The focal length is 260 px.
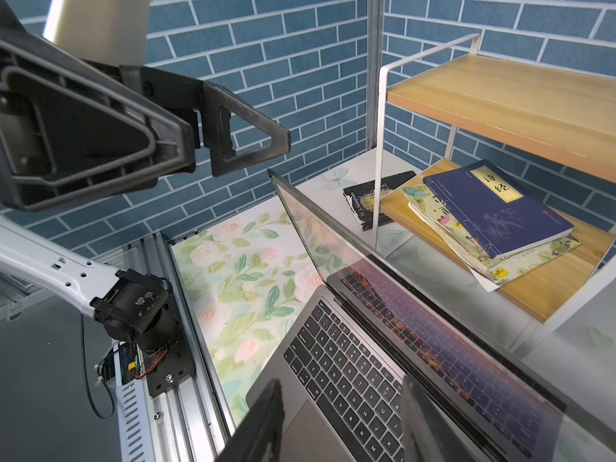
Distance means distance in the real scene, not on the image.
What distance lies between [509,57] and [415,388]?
690 mm

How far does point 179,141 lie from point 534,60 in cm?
66.7

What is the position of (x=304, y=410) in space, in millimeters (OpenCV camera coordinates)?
(-3, 227, 347)

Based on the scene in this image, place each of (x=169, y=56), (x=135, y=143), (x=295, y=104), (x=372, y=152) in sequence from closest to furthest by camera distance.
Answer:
(x=135, y=143) → (x=169, y=56) → (x=295, y=104) → (x=372, y=152)

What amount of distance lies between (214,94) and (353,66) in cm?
70.1

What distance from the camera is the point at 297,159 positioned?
844 millimetres

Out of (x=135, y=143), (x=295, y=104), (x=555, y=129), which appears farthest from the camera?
(x=295, y=104)

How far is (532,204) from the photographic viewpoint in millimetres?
381

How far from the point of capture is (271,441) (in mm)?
77

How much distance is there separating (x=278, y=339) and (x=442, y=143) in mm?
646

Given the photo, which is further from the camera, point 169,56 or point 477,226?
point 169,56

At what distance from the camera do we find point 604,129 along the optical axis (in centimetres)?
22.1

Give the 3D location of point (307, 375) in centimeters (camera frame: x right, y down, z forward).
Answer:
(0.0, 19.0, 36.0)

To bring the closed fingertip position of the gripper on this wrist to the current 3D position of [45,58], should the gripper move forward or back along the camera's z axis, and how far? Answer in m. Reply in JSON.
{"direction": "forward", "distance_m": 0.023}

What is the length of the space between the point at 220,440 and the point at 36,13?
653 mm

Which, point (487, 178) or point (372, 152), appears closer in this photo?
point (487, 178)

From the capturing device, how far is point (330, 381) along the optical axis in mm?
340

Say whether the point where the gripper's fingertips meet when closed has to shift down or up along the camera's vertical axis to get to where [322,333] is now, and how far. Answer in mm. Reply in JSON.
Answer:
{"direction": "down", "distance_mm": 83}

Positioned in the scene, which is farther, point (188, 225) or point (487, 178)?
point (188, 225)

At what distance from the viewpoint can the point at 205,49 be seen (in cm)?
57.1

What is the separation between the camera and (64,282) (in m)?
0.391

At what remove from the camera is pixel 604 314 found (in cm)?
41.7

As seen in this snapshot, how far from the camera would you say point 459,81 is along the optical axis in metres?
0.330

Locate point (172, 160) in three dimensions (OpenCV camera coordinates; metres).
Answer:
(-0.064, -0.031, 0.133)

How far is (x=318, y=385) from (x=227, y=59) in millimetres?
633

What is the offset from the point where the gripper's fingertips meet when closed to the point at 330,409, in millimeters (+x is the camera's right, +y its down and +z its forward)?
(20, 161, 235)

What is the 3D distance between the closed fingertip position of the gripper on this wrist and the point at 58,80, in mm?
160
